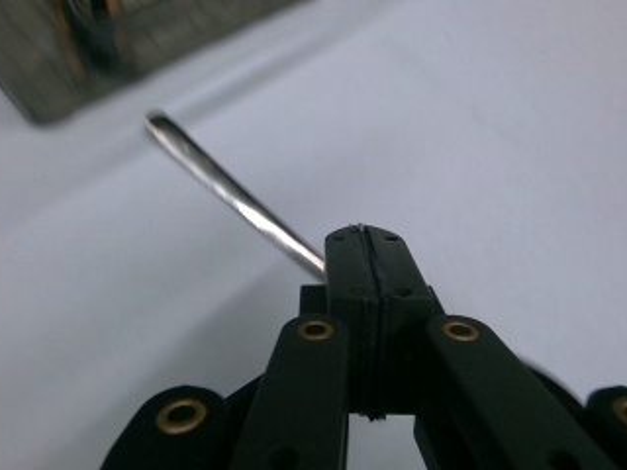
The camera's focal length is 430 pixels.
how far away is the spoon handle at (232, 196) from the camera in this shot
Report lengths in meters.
0.163 m.
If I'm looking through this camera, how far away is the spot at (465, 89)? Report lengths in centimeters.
19.5 cm.
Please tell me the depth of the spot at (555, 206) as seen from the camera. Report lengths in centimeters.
17.0 cm.
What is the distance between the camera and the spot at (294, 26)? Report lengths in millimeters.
205 mm.
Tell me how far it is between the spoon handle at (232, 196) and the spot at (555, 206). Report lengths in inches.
5.1 in.
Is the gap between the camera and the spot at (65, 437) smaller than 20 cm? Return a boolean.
True
